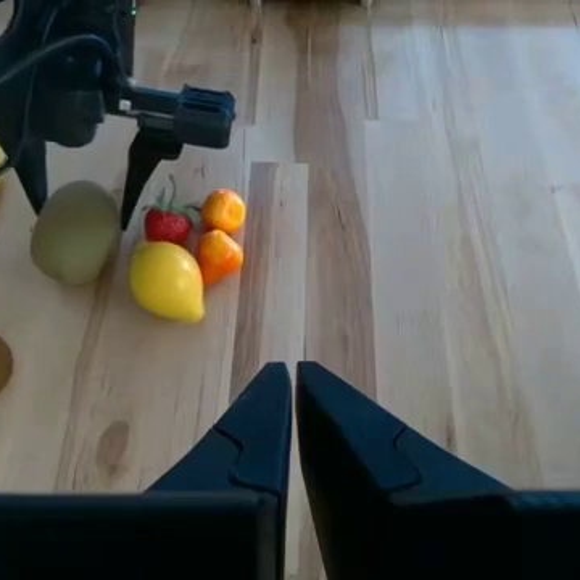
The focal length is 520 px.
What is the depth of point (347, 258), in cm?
35.7
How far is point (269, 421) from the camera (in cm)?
7.6
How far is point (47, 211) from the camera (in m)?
0.333
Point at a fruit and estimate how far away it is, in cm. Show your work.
Position in the image: (165, 268)
Edge pixels: (166, 242), (166, 318)
Size in pixels = 318 - 242 = 76 px
Physical size ≈ 4.7 cm
Distance from the camera = focal length · physical size / size in pixels = 520 · 4.7 / 76 = 32.2 cm
